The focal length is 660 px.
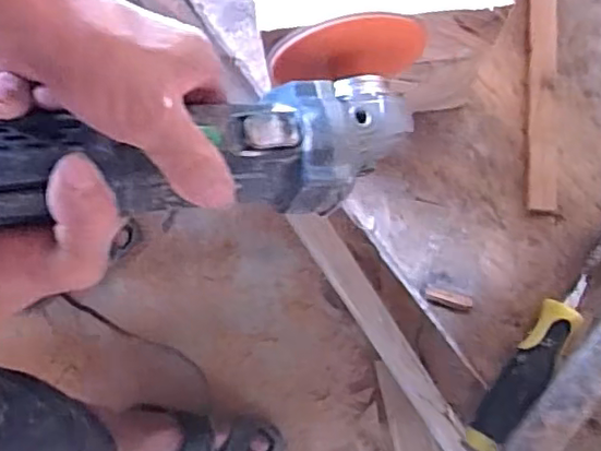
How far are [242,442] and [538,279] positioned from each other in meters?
0.748

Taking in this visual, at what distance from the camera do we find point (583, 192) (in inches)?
20.20

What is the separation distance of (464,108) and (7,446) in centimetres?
47.8

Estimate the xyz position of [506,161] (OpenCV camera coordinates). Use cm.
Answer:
(16.1, -5.0, 51.9)

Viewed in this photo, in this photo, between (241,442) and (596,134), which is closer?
(596,134)

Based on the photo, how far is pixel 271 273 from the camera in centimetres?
119.2

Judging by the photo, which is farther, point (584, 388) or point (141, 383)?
point (141, 383)

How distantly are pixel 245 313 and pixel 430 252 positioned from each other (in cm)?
72.2

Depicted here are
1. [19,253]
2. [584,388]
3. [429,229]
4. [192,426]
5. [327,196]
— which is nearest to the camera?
[19,253]

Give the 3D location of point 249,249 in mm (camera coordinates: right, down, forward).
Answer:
(-92, 43, 1190)

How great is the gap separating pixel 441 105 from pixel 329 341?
2.345ft

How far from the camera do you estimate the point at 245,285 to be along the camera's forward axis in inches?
47.00

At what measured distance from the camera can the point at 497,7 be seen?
1.265 ft

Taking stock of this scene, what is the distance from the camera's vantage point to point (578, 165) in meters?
0.519

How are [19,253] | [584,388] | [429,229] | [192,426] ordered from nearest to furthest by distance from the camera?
[19,253]
[584,388]
[429,229]
[192,426]

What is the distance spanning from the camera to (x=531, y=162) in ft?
1.685

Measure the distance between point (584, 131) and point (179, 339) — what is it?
842 mm

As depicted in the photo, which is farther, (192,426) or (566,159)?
(192,426)

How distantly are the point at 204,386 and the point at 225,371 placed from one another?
0.043 meters

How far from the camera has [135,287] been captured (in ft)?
3.890

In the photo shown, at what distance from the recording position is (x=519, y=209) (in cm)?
51.1

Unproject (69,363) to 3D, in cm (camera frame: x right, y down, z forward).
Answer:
(-41.5, 24.7, 119.3)

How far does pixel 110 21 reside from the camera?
0.975ft
